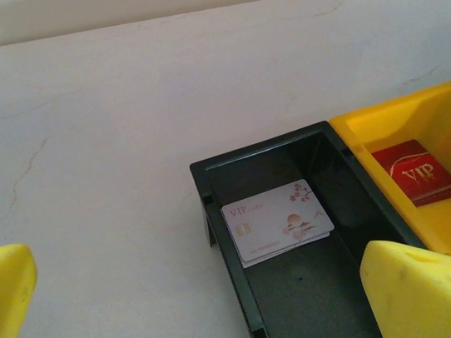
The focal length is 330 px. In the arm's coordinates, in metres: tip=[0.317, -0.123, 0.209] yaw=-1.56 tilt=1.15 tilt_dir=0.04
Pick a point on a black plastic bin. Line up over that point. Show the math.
Black plastic bin: at (303, 292)
Going straight down, the gripper lands: below the image
Error right in the image ≈ 0.070 m
Error up in the image ≈ 0.040 m
Image right, in the arm's axes = (cos(yaw), sin(yaw)) = (cos(-1.56), sin(-1.56)) = (0.011, -1.000)
Image up, in the arm's axes = (-sin(yaw), cos(yaw)) = (1.000, 0.011)
Move = error right × image right + error up × image up = 0.070 × (0.011, -1.000) + 0.040 × (1.000, 0.011) = (0.041, -0.070) m
Target = tip + move = (0.317, -0.123) + (0.041, -0.070) = (0.358, -0.193) m
Distance to move = √(0.041² + (-0.070)²) = 0.081 m
Lined up already (within 0.02 m)? 0.081 ≥ 0.02, so no
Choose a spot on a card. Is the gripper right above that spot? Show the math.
Card: at (283, 217)
Going straight down, the gripper lands: below the image
Error right in the image ≈ 0.064 m
Error up in the image ≈ 0.100 m
Image right, in the arm's axes = (cos(yaw), sin(yaw)) = (cos(-1.56), sin(-1.56)) = (0.011, -1.000)
Image up, in the arm's axes = (-sin(yaw), cos(yaw)) = (1.000, 0.011)
Move = error right × image right + error up × image up = 0.064 × (0.011, -1.000) + 0.100 × (1.000, 0.011) = (0.101, -0.063) m
Target = tip + move = (0.317, -0.123) + (0.101, -0.063) = (0.418, -0.186) m
Distance to move = √(0.101² + (-0.063)²) = 0.119 m
Lined up (within 0.02 m)? 0.119 ≥ 0.02, so no
